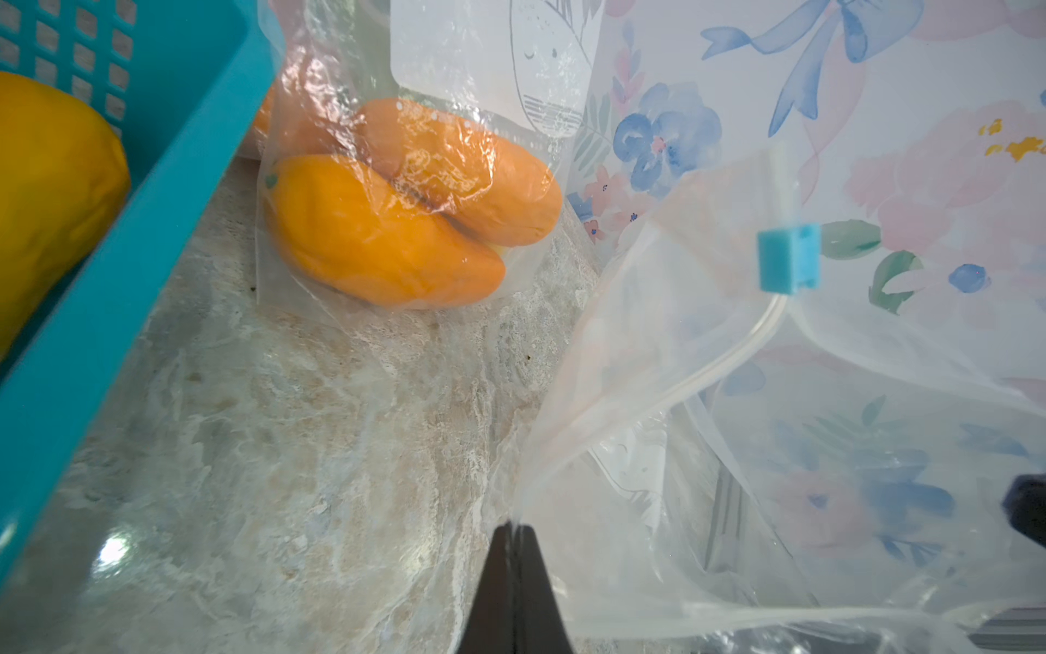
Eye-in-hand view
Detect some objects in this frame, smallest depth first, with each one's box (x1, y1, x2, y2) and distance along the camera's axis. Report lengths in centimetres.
1. yellow mango: [265, 155, 506, 308], 17.8 cm
2. clear bag of mangoes: [252, 0, 601, 323], 19.6 cm
3. yellow mango: [352, 98, 563, 247], 22.1 cm

